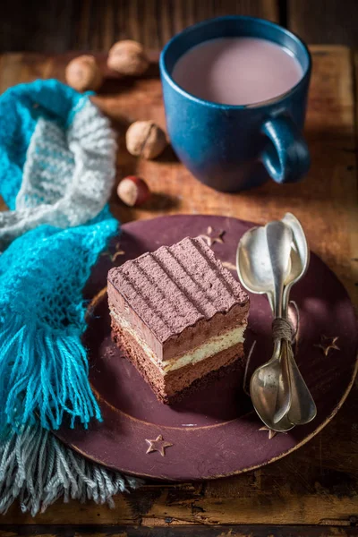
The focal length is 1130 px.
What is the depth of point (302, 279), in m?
0.662
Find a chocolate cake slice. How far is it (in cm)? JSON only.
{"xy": [178, 317], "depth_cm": 58.4}
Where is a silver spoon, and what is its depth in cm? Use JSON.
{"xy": [297, 381], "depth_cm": 60.1}
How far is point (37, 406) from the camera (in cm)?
60.9
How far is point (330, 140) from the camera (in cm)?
75.8
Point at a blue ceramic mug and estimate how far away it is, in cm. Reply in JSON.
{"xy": [237, 127], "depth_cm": 66.8}
